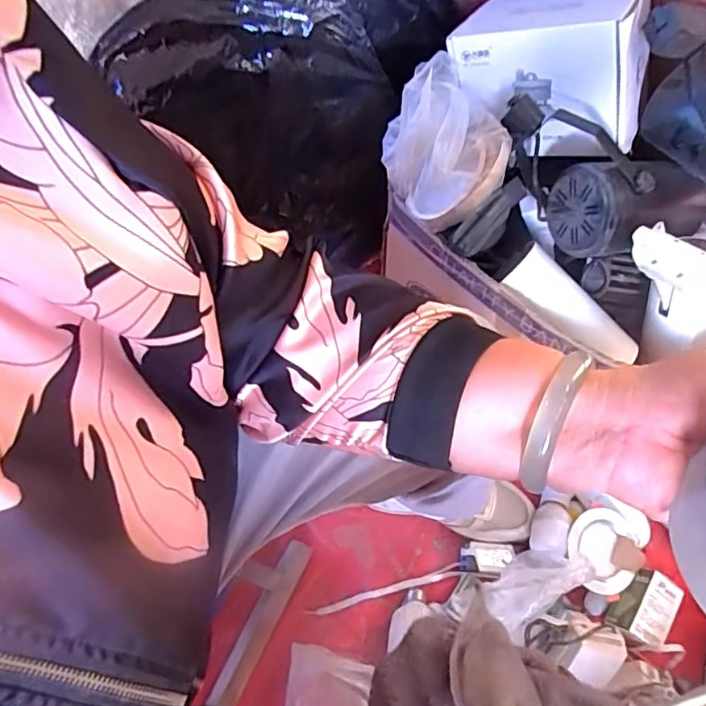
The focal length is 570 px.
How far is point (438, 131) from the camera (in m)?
0.542
